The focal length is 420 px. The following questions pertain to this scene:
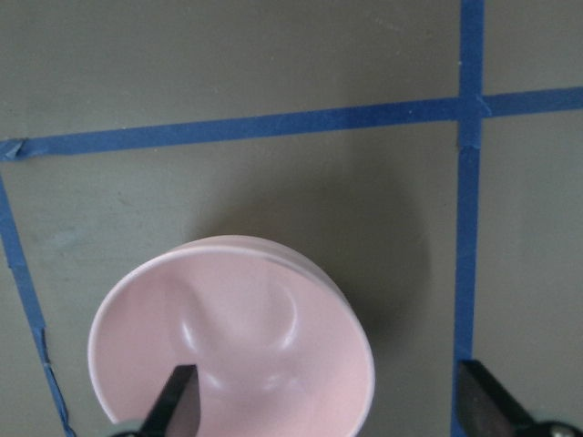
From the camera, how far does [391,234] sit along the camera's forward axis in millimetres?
207

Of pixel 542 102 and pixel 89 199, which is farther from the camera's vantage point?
pixel 89 199

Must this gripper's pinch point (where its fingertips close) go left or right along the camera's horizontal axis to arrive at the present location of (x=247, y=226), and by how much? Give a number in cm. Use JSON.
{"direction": "left", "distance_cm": 3.5}

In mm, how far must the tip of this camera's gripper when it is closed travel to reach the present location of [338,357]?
38

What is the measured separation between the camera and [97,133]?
0.660 ft

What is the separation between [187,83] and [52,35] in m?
0.064

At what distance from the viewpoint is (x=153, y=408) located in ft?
0.383

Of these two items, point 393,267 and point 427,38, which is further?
point 393,267

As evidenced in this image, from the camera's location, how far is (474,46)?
179 millimetres

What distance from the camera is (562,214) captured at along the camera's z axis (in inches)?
7.81

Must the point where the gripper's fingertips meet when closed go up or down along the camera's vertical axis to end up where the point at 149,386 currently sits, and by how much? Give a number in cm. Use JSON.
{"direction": "down", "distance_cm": 2.4}

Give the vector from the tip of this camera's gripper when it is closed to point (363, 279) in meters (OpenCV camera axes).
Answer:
(0.024, -0.027, 0.055)

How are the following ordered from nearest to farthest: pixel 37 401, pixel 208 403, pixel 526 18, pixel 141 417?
pixel 526 18 → pixel 141 417 → pixel 208 403 → pixel 37 401

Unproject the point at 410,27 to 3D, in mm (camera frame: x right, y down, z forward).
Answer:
(50, -81, 178)

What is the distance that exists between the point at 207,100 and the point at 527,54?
5.52 inches

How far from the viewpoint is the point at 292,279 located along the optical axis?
20.9 centimetres

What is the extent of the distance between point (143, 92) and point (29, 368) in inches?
7.02

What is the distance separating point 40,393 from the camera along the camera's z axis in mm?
253

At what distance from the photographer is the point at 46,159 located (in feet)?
0.679

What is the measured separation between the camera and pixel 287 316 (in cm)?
21.9

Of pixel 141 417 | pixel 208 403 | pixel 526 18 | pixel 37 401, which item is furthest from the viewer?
pixel 37 401

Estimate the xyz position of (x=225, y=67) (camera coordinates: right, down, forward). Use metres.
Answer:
(-0.030, -0.068, 0.188)

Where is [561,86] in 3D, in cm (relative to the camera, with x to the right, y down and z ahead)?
(11.6, -5.7, 18.1)

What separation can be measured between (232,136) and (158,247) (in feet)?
0.231

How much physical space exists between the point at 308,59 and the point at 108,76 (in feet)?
0.299

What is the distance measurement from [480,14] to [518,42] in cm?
2.0

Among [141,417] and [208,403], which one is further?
[208,403]
